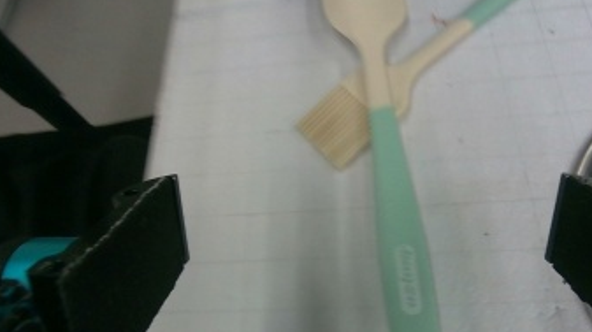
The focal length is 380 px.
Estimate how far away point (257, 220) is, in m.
0.164
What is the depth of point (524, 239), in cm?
14.8
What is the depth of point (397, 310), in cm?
13.9
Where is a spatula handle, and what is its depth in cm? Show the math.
Location: (401, 236)
Edges: (378, 250), (425, 242)
Apparent size = √((425 - 378)² + (250 - 242)²) = 48 px
Physical size ≈ 1.8 cm
Distance = focal length × physical size / apparent size = 380 × 1.8 / 48 = 14.2 cm
